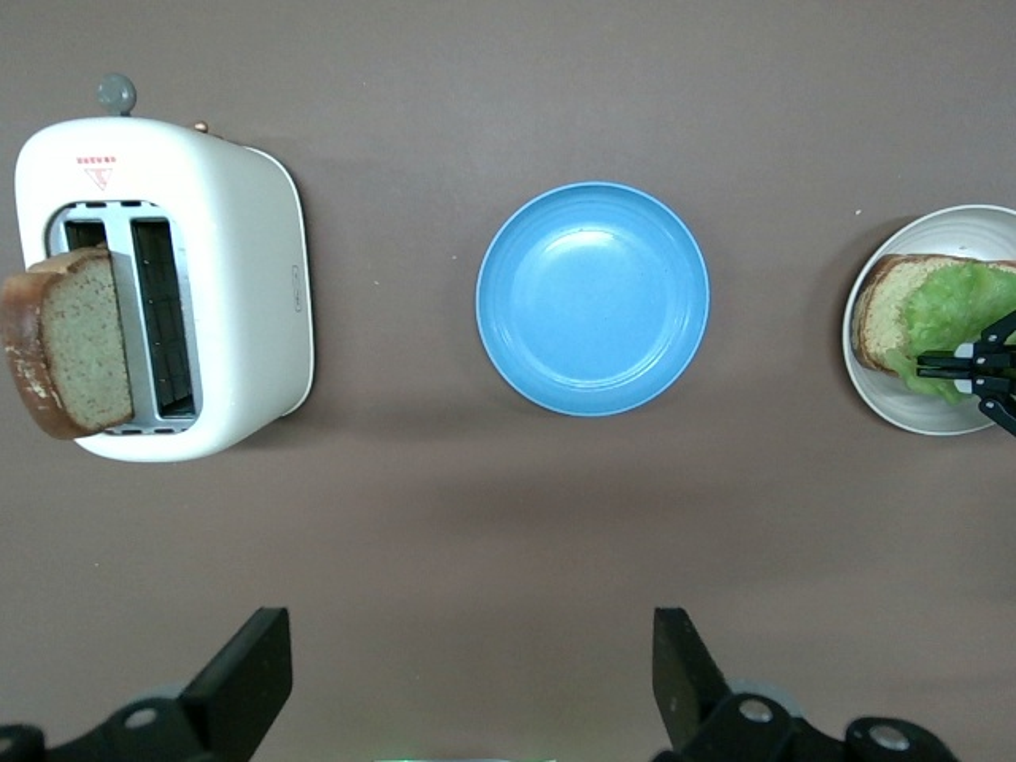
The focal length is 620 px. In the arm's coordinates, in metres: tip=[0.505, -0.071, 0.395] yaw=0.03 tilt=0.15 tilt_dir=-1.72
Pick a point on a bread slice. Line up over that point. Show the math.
Bread slice: pixel (57, 308)
Spot straight below the gripper: (513, 352)
Error right in the picture ≈ -0.246 m
Error up in the picture ≈ 0.068 m
Picture right, in the arm's axes = (cos(yaw), sin(yaw)) = (cos(0.03), sin(0.03)) = (1.000, 0.030)
Picture up, in the arm's axes = (-sin(yaw), cos(yaw)) = (-0.030, 1.000)
Move = error right · picture right + error up · picture up = -0.246 · (1.000, 0.030) + 0.068 · (-0.030, 1.000) = (-0.248, 0.061) m
Goal = tip + move = (0.505, -0.071) + (-0.248, 0.061) = (0.257, -0.010) m
Length of the move = √((-0.248)² + 0.061²) = 0.255 m
Lined up already (within 0.02 m)? 0.255 ≥ 0.02, so no
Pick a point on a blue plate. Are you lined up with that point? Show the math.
Blue plate: pixel (594, 281)
Spot straight below the gripper: (513, 352)
Error right in the picture ≈ 0.072 m
Error up in the picture ≈ 0.061 m
Picture right, in the arm's axes = (cos(yaw), sin(yaw)) = (cos(0.03), sin(0.03)) = (1.000, 0.030)
Picture up, in the arm's axes = (-sin(yaw), cos(yaw)) = (-0.030, 1.000)
Move = error right · picture right + error up · picture up = 0.072 · (1.000, 0.030) + 0.061 · (-0.030, 1.000) = (0.070, 0.063) m
Goal = tip + move = (0.505, -0.071) + (0.070, 0.063) = (0.575, -0.008) m
Length of the move = √(0.070² + 0.063²) = 0.094 m
Lined up (within 0.02 m)? 0.094 ≥ 0.02, so no
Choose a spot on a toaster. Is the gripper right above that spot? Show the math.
Toaster: pixel (196, 213)
Spot straight below the gripper: (513, 352)
Error right in the picture ≈ -0.191 m
Error up in the picture ≈ 0.120 m
Picture right, in the arm's axes = (cos(yaw), sin(yaw)) = (cos(0.03), sin(0.03)) = (1.000, 0.030)
Picture up, in the arm's axes = (-sin(yaw), cos(yaw)) = (-0.030, 1.000)
Move = error right · picture right + error up · picture up = -0.191 · (1.000, 0.030) + 0.120 · (-0.030, 1.000) = (-0.195, 0.114) m
Goal = tip + move = (0.505, -0.071) + (-0.195, 0.114) = (0.310, 0.043) m
Length of the move = √((-0.195)² + 0.114²) = 0.226 m
Lined up (within 0.02 m)? 0.226 ≥ 0.02, so no
